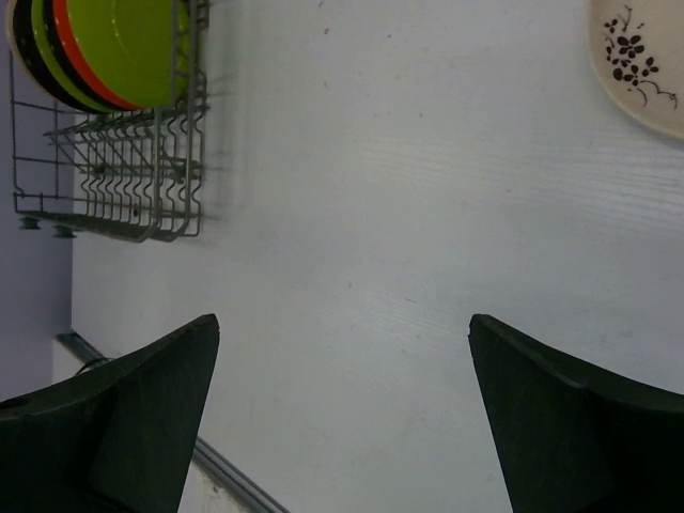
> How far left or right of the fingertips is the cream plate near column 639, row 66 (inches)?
right: 6.5 inches
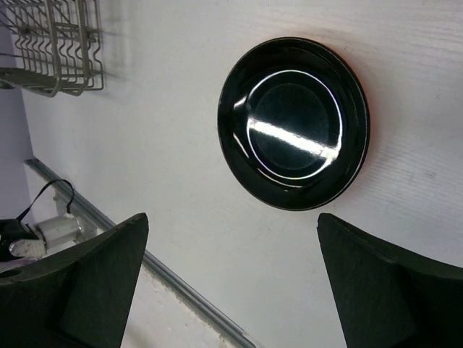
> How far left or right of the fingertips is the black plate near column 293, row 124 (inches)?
right: 2.2 inches
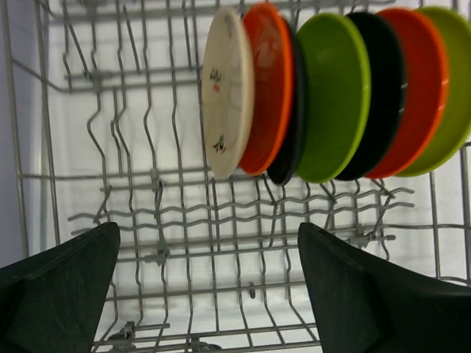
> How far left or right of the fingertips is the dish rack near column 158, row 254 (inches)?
left: 2.5 inches
